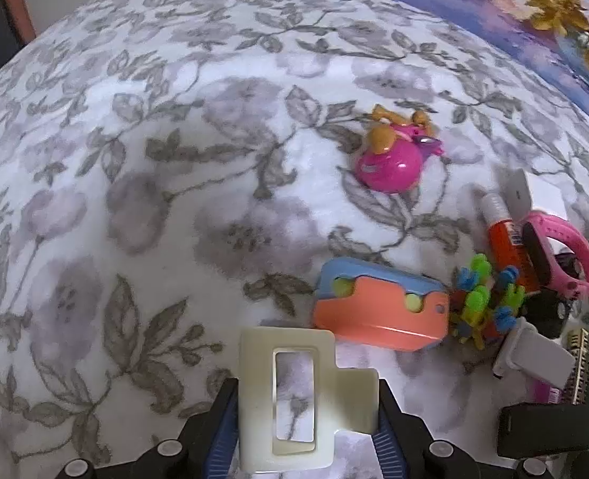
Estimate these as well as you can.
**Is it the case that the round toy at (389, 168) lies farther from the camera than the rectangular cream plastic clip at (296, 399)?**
Yes.

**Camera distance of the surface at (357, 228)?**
Roughly 19.3 centimetres.

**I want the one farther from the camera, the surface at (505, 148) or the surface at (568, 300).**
The surface at (505, 148), it's more distant.

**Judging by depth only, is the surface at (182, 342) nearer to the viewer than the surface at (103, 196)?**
Yes.

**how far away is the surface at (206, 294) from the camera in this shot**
I'd say 17.0 centimetres.

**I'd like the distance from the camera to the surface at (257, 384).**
Close to 9.6 centimetres.

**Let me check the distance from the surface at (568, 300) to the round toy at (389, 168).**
Roughly 14.0 centimetres in a straight line.

